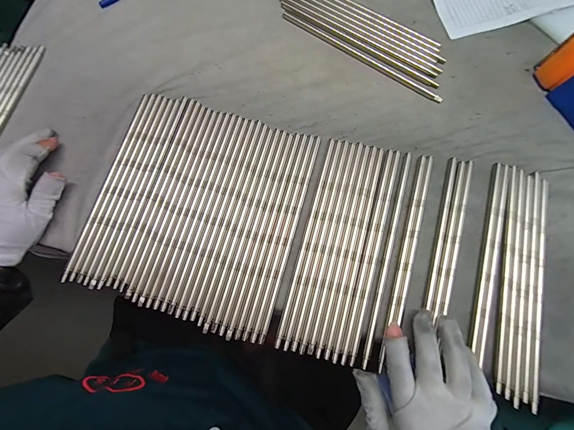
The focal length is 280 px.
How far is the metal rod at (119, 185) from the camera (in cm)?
31.5
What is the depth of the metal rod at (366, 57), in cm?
34.8
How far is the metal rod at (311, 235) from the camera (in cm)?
29.6
